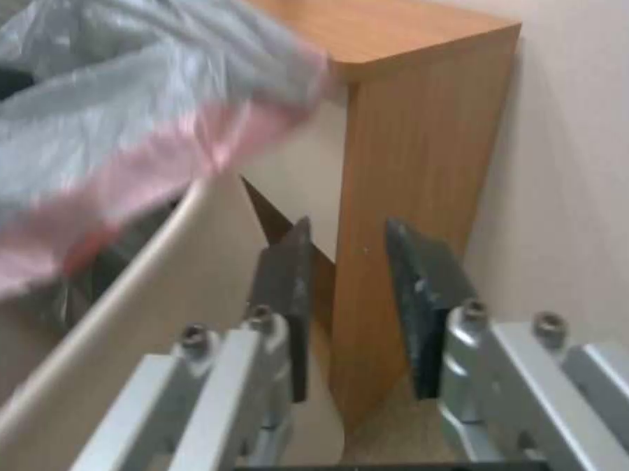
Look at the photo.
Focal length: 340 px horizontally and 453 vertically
[request] Distance from camera: which is greater, the spot at (572, 122) or the spot at (357, 129)?
[A] the spot at (357, 129)
[B] the spot at (572, 122)
[reply] B
[request] Estimate the distance from the camera to the spot at (551, 264).
[A] 235 mm
[B] 508 mm
[C] 1098 mm
[D] 109 mm
[reply] B
[request] Find the distance between the spot at (344, 375) and the camera.
[A] 459 mm
[B] 293 mm
[C] 187 mm
[reply] A
